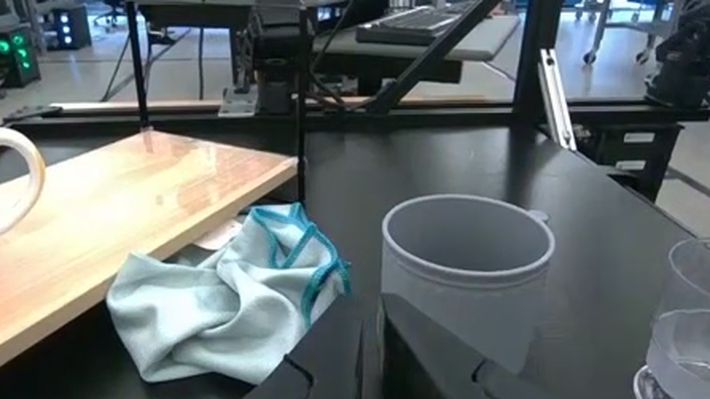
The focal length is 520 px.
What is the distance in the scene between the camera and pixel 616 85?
446.8 centimetres

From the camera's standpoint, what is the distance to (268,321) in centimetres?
29.0

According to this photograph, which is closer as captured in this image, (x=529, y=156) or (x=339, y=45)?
(x=529, y=156)

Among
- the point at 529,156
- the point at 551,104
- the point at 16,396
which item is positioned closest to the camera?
the point at 16,396

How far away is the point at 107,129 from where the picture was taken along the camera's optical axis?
0.710 meters

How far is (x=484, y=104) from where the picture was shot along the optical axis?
32.90 inches

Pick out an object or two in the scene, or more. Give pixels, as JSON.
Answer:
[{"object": "grey-blue mug", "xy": [465, 264]}]

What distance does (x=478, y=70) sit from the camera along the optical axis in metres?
1.073

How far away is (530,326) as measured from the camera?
0.264 metres

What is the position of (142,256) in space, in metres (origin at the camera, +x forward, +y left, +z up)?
(0.321, 0.137, -0.037)

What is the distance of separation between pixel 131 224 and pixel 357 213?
20.4 centimetres

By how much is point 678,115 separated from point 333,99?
20.78 inches

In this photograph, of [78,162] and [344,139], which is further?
[344,139]

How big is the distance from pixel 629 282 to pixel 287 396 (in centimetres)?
39.9

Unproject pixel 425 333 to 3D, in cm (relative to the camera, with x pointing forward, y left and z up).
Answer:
(8.4, -1.2, -2.2)

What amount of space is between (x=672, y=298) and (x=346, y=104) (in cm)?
60.2

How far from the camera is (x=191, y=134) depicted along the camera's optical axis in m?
0.700

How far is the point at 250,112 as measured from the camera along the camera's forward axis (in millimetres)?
751
